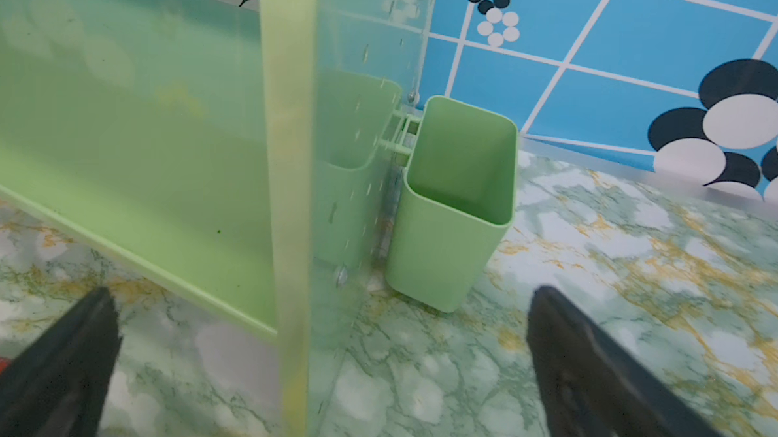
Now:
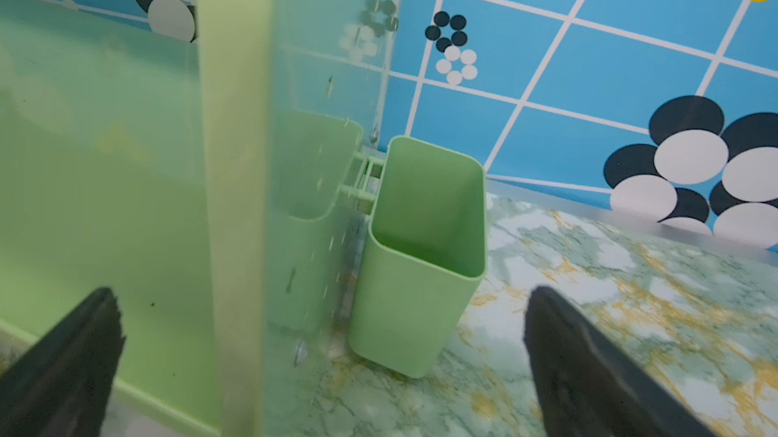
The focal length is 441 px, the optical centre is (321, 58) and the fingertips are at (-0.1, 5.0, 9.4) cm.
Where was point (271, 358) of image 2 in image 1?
[317, 287]
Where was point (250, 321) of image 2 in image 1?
[300, 256]
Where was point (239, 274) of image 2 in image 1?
[292, 218]
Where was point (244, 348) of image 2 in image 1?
[295, 278]
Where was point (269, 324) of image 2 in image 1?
[315, 260]
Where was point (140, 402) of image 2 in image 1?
[214, 305]
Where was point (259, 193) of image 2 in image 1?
[308, 153]
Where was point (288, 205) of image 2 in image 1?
[329, 155]
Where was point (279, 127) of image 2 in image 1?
[322, 94]
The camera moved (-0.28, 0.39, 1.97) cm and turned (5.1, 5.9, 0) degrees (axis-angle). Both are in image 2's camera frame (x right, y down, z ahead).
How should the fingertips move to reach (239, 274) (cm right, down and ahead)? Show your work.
In image 1: (292, 218)
Lens distortion: small, but non-square pixels can throw off triangulation
Estimated depth ~ 9.4 cm
Right of the camera ~ -1.8 cm
Down from the camera ~ 4.3 cm
From the fingertips = (right, down, depth) - fingertips = (-1.8, 4.3, 9.4) - (-0.1, 5.0, 9.4) = (-1.7, -0.7, 0.0) cm
Would closing now pinch that exact spot? yes
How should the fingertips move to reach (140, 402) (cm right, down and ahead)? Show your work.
In image 1: (214, 305)
Lens distortion: small
Without the rotation = (214, 305) rotated by (-5.1, -5.9, 0) degrees = (157, 369)
Disparity in y = 369 - 402 = -33 px
Pixels from centre = 369 - 58 = 311 px
Depth = (focal length * move down - pixels from centre * move ahead) / disparity = (441 * 0.39 - 311 * 1.97) / (-33) = (171.99 - 612.67) / (-33) = -440.68 / (-33) = 13.4 cm
Right of the camera ~ -5.6 cm
Down from the camera ~ 9.9 cm
From the fingertips = (right, down, depth) - fingertips = (-5.6, 9.9, 13.4) - (-0.1, 5.0, 9.4) = (-5.5, 4.9, 4.0) cm
Would closing now pinch that exact spot? no
